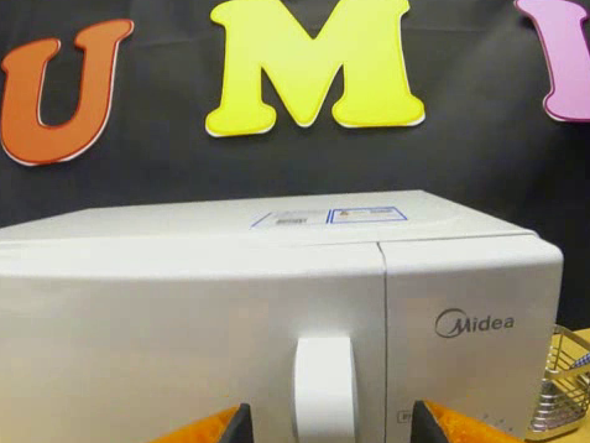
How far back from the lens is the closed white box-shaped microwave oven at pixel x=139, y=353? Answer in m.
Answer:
I'd estimate 0.157 metres.
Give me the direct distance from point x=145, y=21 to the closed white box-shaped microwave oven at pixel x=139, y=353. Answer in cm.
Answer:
roughly 65.6 centimetres
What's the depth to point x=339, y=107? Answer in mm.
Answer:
Estimated at 580 millimetres.
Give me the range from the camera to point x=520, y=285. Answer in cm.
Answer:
13.3 centimetres or so.
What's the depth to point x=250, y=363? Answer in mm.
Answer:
Maybe 153 millimetres.
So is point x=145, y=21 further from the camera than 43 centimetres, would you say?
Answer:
yes
